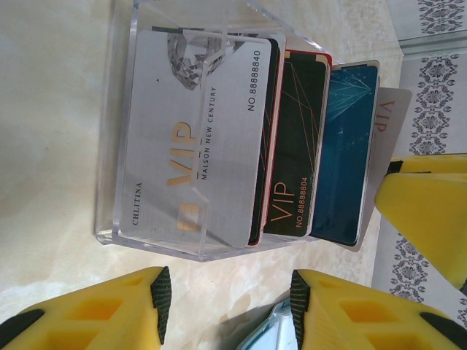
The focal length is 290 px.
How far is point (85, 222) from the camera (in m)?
0.118
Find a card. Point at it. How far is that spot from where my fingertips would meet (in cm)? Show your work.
Where the fingertips would meet: at (231, 282), depth ≈ 9.4 cm
Card: at (195, 127), depth ≈ 12.2 cm
Ahead = object depth - fingertip depth = 12.2 - 9.4 = 2.8 cm
Right of the fingertips ≈ -1.5 cm
Down from the fingertips ≈ -5.6 cm
Distance = sqrt(ahead^2 + right^2 + down^2) = sqrt(2.8^2 + (-1.5)^2 + (-5.6)^2) = 6.4 cm
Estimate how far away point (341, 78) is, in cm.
14.4
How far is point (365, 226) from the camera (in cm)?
14.3
